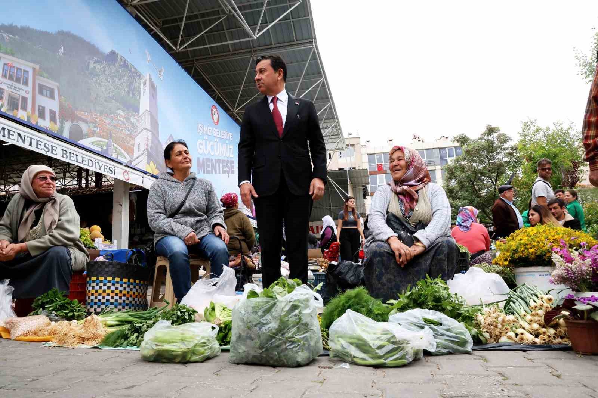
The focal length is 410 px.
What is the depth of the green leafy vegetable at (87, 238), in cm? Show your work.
Edge pixels: (81, 227), (90, 248)
Physical size: about 33.2 cm
Size in pixels = sqrt((90 - 81)^2 + (248 - 227)^2) = 23 px
Distance from the camera = focal length * physical size / size in pixels = 410 * 33.2 / 23 = 591.8 cm
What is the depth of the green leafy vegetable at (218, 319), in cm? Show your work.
Edge pixels: (220, 304), (220, 346)
Physical size: about 30.2 cm
Size in pixels = 346 - 304 = 42 px
Distance from the camera = focal length * physical size / size in pixels = 410 * 30.2 / 42 = 294.8 cm
